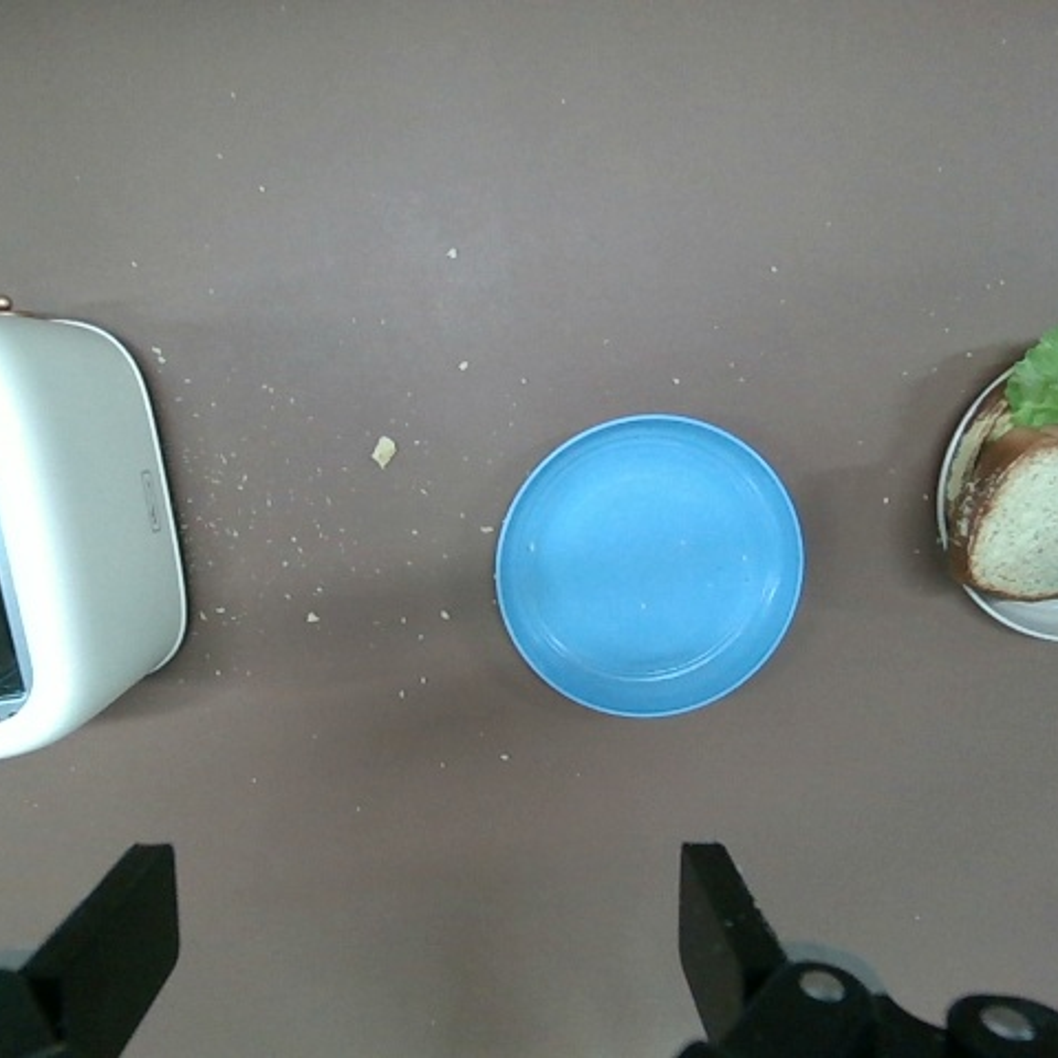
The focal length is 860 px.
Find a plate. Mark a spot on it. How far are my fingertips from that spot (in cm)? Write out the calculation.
Where the fingertips would meet: at (431, 861), depth ≈ 16.4 cm
Plate: at (646, 574), depth ≈ 56.7 cm
Ahead = object depth - fingertip depth = 56.7 - 16.4 = 40.3 cm
Right of the fingertips ≈ 11.7 cm
Down from the fingertips ≈ -3.9 cm
Straight-line distance = sqrt(ahead^2 + right^2 + down^2) = sqrt(40.3^2 + 11.7^2 + (-3.9)^2) = 42.1 cm
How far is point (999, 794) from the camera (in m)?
0.603
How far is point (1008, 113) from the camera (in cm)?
52.7
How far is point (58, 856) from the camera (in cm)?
60.0
